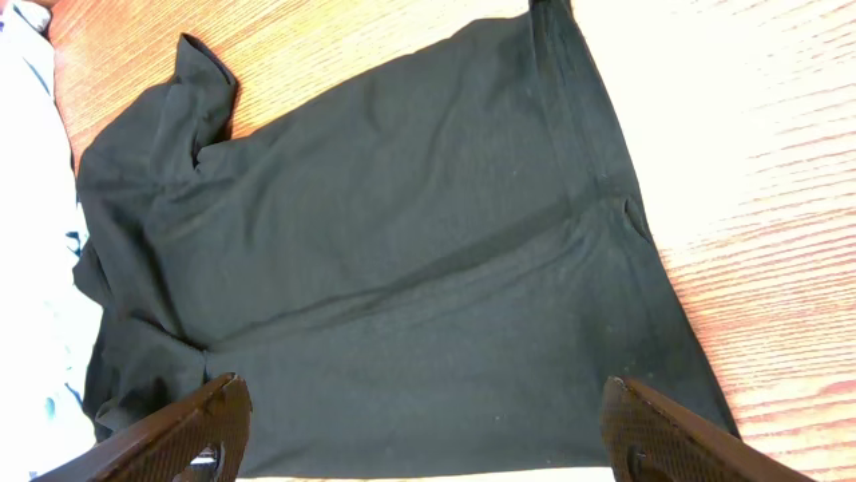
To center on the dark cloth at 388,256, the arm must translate left.
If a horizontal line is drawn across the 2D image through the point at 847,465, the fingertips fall above it.
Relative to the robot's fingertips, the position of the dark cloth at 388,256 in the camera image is higher.
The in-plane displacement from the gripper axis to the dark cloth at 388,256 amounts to 3.0 centimetres to the left and 8.7 centimetres down.
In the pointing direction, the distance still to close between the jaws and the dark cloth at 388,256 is 24.2 centimetres.
